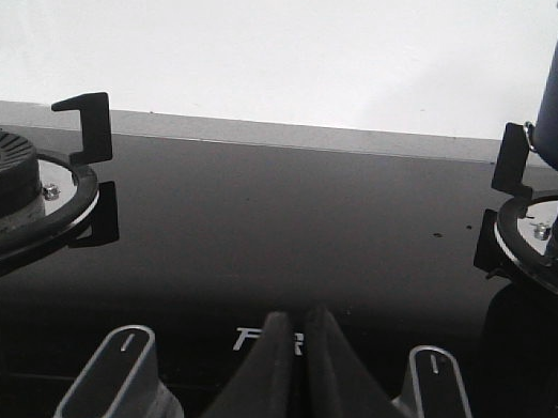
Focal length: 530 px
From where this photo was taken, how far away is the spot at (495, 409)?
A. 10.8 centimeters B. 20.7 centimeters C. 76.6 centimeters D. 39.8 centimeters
B. 20.7 centimeters
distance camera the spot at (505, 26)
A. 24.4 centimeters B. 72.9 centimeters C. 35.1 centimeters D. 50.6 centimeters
D. 50.6 centimeters
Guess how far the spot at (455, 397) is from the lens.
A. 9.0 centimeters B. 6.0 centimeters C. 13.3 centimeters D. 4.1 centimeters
C. 13.3 centimeters
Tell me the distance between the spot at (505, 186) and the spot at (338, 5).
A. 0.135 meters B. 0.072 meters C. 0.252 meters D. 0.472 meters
C. 0.252 meters
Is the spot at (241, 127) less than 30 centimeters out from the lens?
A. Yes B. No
B. No
